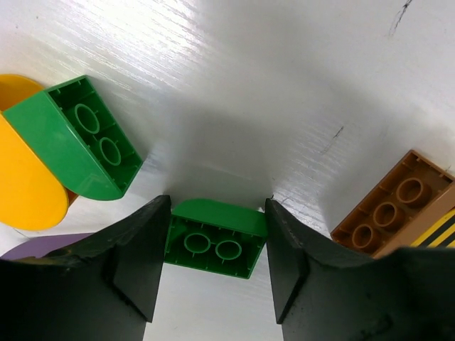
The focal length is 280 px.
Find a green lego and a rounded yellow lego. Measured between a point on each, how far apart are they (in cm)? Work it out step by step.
Green lego: at (64, 122), depth: about 9.8 cm
Rounded yellow lego: at (33, 198), depth: about 11.3 cm
Offset across the image: about 3.6 cm
Depth offset = 11.3 - 9.8 = 1.5 cm
Distance = sqrt(offset across the image^2 + depth offset^2) = sqrt(3.6^2 + 1.5^2) = 3.9 cm
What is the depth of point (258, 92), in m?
0.124
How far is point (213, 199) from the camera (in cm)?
15.1
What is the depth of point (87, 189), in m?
0.111
